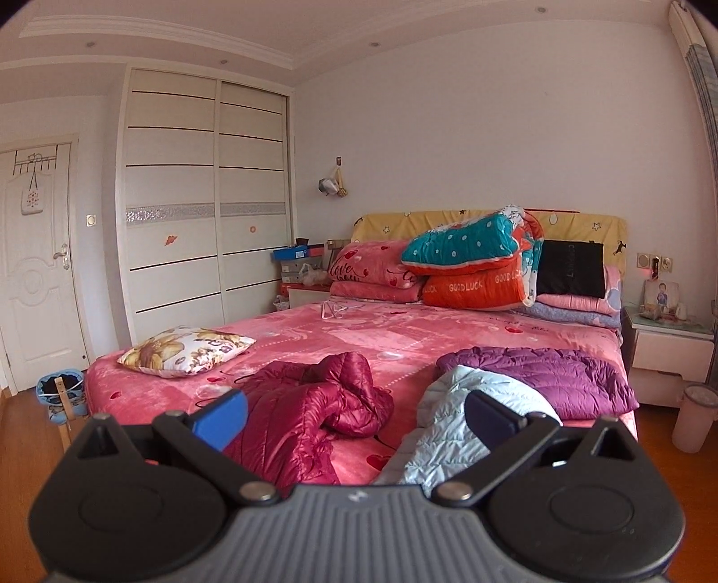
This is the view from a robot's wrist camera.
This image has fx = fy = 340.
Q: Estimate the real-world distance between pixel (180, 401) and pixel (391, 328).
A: roughly 0.90 m
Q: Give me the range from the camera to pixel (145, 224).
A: roughly 1.95 m
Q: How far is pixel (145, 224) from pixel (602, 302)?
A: roughly 2.79 m
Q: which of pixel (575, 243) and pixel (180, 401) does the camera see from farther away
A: pixel (575, 243)
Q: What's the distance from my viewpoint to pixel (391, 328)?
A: roughly 1.41 m
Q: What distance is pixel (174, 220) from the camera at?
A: roughly 2.12 m
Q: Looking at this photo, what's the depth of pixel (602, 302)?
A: roughly 1.26 m
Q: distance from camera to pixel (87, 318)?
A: roughly 1.94 m
